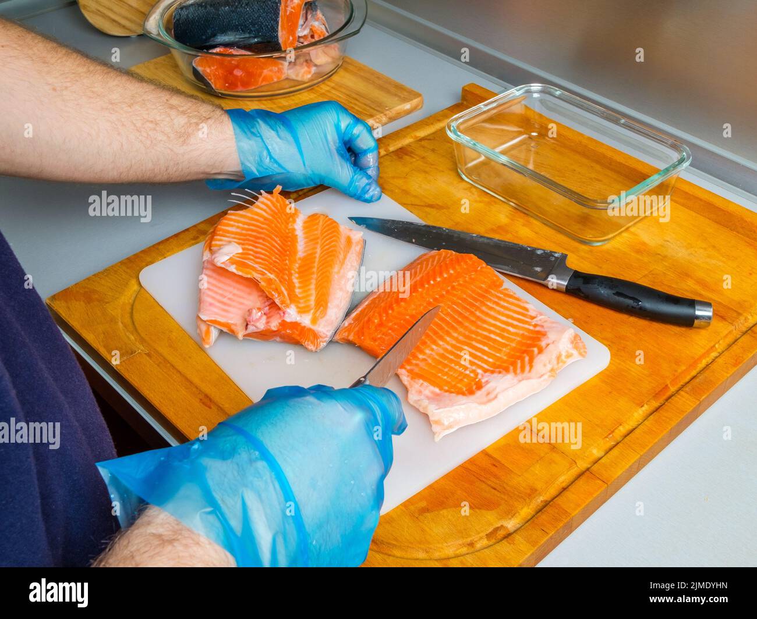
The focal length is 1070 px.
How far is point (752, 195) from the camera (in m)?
0.973
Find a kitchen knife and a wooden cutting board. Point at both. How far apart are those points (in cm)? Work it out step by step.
Kitchen knife: at (549, 271), depth ≈ 88.1 cm
Wooden cutting board: at (338, 88), depth ≈ 112.4 cm
Difference in the image plane ≈ 27.4 cm
Depth difference = 112.4 - 88.1 = 24.3 cm
Total distance = √(difference in the image plane² + depth difference²) = √(27.4² + 24.3²) = 36.6 cm
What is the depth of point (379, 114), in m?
1.075
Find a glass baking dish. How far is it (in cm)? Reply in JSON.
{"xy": [567, 161], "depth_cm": 100.2}
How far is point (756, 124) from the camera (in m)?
0.943
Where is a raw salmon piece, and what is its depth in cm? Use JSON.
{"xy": [463, 338], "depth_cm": 84.0}
